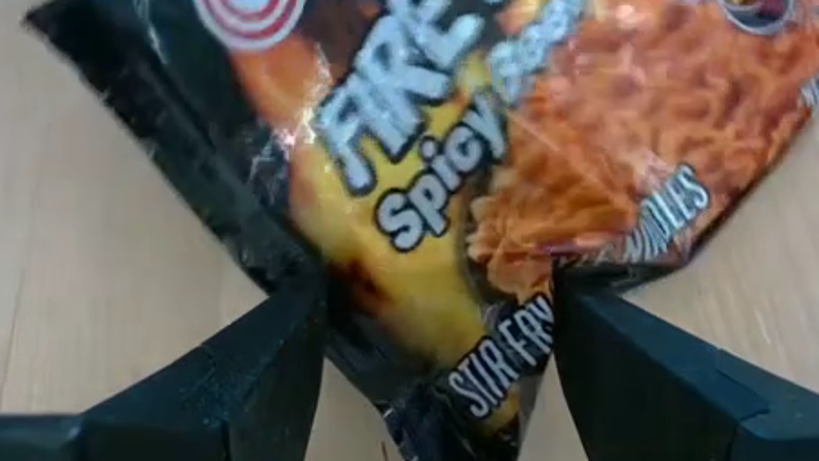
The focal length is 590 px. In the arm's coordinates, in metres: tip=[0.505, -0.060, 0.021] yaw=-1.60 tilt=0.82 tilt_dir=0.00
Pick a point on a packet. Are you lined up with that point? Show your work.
Packet: pixel (498, 89)
Spot straight below the gripper: (435, 295)
Gap right in the picture ~ 0.011 m
Gap up in the picture ~ 0.029 m
Picture right, in the arm's axes = (cos(yaw), sin(yaw)) = (cos(-1.60), sin(-1.60)) = (-0.029, -1.000)
Picture up, in the arm's axes = (-sin(yaw), cos(yaw)) = (1.000, -0.029)
Move = gap right * picture right + gap up * picture up = 0.011 * (-0.029, -1.000) + 0.029 * (1.000, -0.029) = (0.029, -0.012) m
New position = tip + move = (0.505, -0.060) + (0.029, -0.012) = (0.534, -0.072) m
Length of the move = sqrt(0.029**2 + (-0.012)**2) = 0.031 m
Lined up (within 0.02 m)? 0.031 >= 0.02, so no
